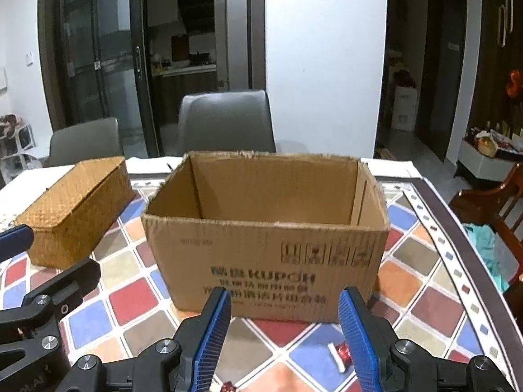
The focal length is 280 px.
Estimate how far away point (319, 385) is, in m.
0.253
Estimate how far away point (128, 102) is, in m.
1.473
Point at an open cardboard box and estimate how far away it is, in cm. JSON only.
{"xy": [272, 246], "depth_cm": 24.2}
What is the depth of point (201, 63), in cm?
312.2
